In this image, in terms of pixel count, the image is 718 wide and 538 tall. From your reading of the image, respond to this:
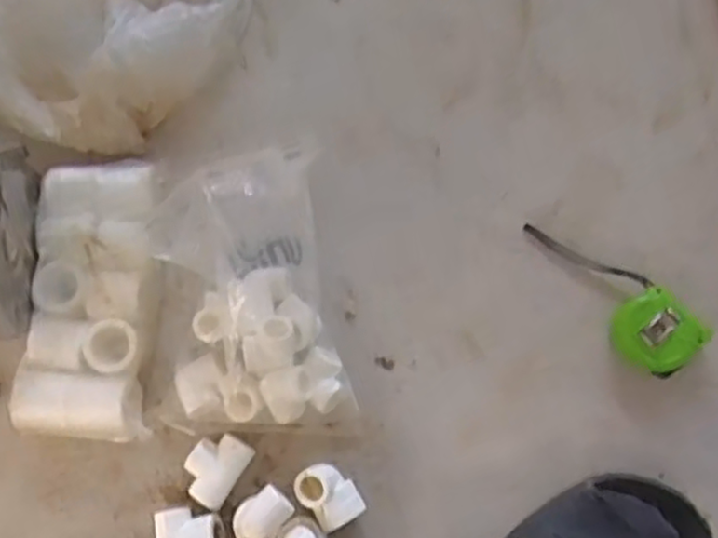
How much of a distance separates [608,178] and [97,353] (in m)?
0.472

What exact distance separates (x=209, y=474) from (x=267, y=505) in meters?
0.054

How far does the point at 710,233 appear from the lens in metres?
0.668

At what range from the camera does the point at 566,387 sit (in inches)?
24.96

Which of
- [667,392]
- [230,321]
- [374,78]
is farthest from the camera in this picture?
[374,78]

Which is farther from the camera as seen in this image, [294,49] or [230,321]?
[294,49]

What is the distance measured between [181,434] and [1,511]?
0.520 feet

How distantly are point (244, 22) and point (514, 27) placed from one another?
257 millimetres

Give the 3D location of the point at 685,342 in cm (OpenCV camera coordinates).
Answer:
(27.1, 6.1, 61.7)

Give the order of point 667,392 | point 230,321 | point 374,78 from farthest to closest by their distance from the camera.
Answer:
point 374,78 > point 667,392 > point 230,321

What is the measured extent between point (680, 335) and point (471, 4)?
359 mm

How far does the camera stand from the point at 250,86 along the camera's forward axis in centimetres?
69.1

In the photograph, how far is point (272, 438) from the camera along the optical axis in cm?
61.3

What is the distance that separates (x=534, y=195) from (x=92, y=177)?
388 mm

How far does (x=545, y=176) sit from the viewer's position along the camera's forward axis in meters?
0.675

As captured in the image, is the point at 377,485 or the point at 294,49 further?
the point at 294,49

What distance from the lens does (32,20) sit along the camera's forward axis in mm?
677

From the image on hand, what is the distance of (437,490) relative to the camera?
2.015ft

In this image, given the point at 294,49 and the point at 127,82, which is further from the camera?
the point at 294,49

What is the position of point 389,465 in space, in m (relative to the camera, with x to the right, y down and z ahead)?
(0.025, 0.163, 0.612)

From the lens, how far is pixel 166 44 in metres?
0.632

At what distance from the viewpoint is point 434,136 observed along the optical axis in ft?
2.217

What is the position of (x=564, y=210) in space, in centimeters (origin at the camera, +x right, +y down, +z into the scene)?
(18.5, -5.2, 66.7)
